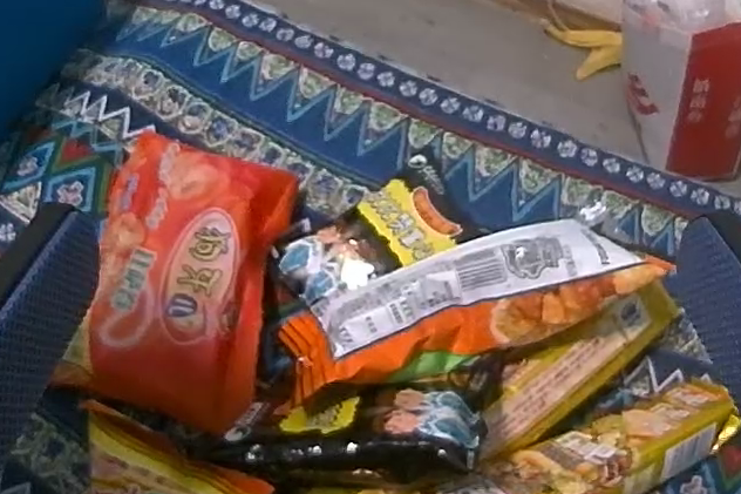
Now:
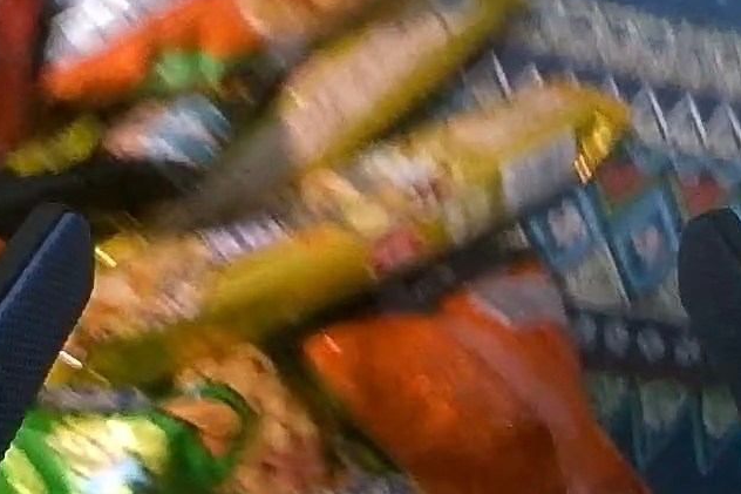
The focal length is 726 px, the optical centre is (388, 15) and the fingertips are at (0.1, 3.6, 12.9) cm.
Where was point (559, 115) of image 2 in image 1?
[706, 411]
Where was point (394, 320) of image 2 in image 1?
out of view
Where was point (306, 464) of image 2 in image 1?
out of view
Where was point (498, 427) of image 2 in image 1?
out of view
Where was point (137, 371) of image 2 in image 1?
out of view
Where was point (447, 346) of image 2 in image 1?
out of view
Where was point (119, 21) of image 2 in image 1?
[389, 321]
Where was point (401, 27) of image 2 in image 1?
[595, 339]
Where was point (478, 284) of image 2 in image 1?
out of view
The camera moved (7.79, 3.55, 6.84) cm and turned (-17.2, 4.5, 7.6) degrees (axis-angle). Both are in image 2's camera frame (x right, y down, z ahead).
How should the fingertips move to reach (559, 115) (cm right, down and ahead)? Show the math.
Match in image 1: (706, 411)
Lens distortion: too large to triangulate
Estimated depth ≈ 25.8 cm
Right of the camera ≈ 6.2 cm
Down from the camera ≈ 3.7 cm
Offset = (right, down, depth) - fingertips = (6.2, 3.7, 25.8) - (0.1, 3.6, 12.9) = (6.1, 0.1, 12.9) cm
Between the fingers? no
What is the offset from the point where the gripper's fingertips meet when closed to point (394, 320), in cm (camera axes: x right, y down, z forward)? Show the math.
Match in image 1: out of view, so can't triangulate
Estimated depth ≈ 21.2 cm
Right of the camera ≈ 0.2 cm
Down from the camera ≈ 9.5 cm
Offset = (right, down, depth) - fingertips = (0.2, 9.5, 21.2) - (0.1, 3.6, 12.9) = (0.1, 5.9, 8.3) cm
Between the fingers? no
